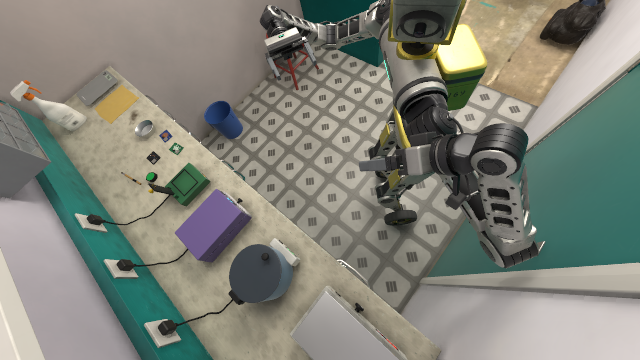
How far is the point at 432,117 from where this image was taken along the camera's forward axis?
0.544 metres

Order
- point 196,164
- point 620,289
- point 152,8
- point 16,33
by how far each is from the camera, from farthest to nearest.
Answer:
point 152,8 → point 16,33 → point 196,164 → point 620,289

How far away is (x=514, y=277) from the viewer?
1.857ft

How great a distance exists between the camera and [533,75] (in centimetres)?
195.4

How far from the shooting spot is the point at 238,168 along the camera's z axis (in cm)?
210.9

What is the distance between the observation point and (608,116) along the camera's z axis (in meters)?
0.710

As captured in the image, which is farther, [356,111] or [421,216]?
[356,111]

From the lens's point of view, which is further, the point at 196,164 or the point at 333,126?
the point at 333,126

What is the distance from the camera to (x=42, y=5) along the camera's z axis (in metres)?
1.170

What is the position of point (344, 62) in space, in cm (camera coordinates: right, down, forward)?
(24.0, -115.1, 236.8)

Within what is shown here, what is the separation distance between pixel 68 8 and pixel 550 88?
315.5 centimetres

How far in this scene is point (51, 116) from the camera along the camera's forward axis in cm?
120.0

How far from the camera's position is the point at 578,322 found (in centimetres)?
35.3

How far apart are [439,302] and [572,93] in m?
1.240

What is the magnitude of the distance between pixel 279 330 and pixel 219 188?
0.579 m

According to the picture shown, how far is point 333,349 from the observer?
642mm

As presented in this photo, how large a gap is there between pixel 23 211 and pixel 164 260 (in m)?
0.438

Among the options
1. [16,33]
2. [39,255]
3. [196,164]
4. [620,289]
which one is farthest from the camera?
[16,33]

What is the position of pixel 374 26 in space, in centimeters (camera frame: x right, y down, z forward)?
(18.0, -50.7, 79.9)

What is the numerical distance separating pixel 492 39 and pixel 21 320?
118.93 inches

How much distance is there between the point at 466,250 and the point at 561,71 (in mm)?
1897

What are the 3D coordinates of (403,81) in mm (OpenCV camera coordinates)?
(211, -249, 611)

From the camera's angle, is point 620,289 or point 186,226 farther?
point 186,226
